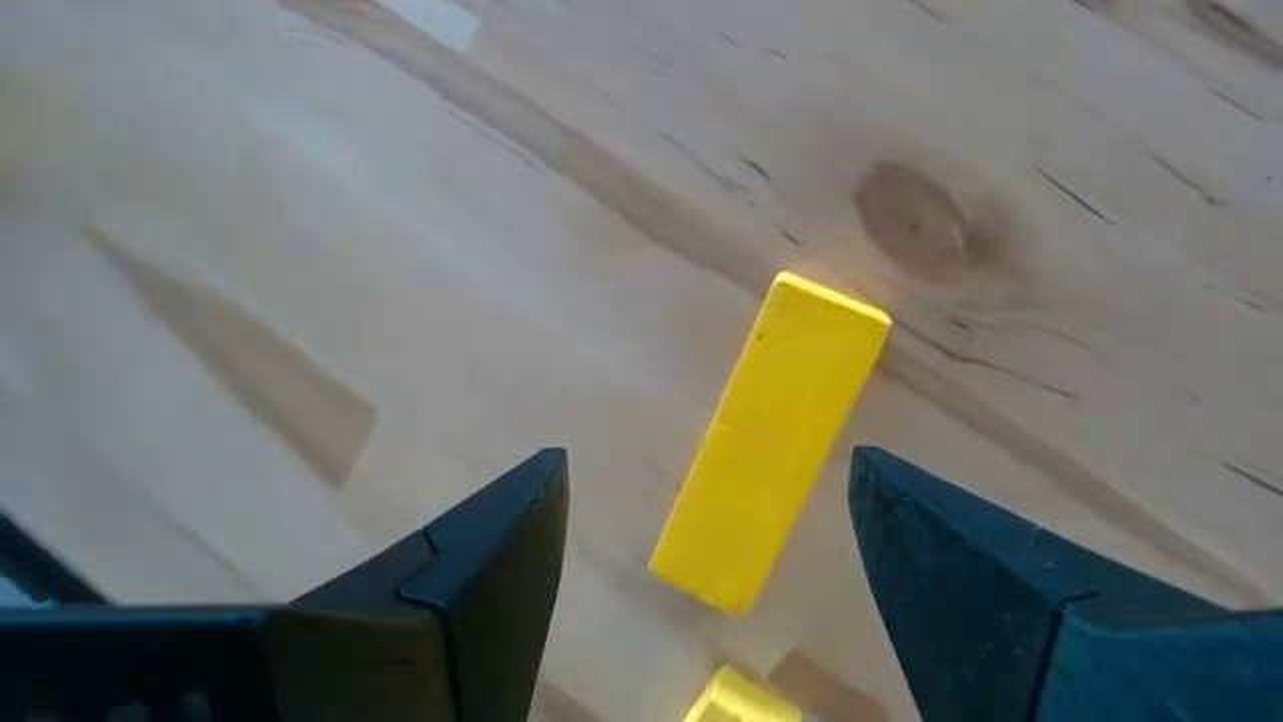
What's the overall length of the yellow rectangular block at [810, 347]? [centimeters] 7.5
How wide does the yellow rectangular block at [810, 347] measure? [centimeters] 2.4
